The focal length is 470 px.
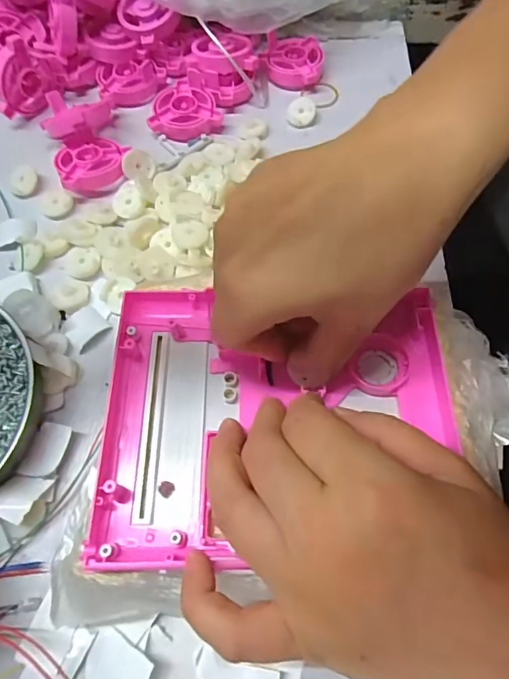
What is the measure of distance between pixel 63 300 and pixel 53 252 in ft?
0.131

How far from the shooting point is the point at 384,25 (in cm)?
41.1

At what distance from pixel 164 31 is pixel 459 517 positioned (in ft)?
1.298

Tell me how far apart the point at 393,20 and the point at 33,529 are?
487 millimetres

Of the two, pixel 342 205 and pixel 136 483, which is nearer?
pixel 342 205

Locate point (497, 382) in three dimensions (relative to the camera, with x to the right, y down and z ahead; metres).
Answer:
(0.120, 0.021, 0.230)

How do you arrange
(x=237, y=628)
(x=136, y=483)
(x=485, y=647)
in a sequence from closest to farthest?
(x=485, y=647), (x=237, y=628), (x=136, y=483)

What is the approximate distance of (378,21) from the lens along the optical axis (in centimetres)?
41.1

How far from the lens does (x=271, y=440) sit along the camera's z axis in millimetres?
183

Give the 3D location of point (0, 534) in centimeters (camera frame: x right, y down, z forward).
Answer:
(-12.6, 9.6, 23.9)

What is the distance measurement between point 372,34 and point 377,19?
21mm

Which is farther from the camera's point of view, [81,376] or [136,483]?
[81,376]

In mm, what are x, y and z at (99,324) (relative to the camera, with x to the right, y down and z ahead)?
(-95, -10, 289)

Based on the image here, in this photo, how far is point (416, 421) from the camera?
226 mm

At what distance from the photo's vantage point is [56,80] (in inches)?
14.69

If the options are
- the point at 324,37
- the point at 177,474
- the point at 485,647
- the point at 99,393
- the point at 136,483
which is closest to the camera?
the point at 485,647

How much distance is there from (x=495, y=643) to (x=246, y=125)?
34.3cm

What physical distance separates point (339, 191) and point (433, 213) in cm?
3.4

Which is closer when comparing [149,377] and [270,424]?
[270,424]

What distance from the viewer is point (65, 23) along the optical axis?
0.348 m

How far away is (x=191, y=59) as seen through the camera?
1.173 ft

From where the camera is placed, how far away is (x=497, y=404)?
0.744 ft

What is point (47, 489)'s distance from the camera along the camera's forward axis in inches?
9.58
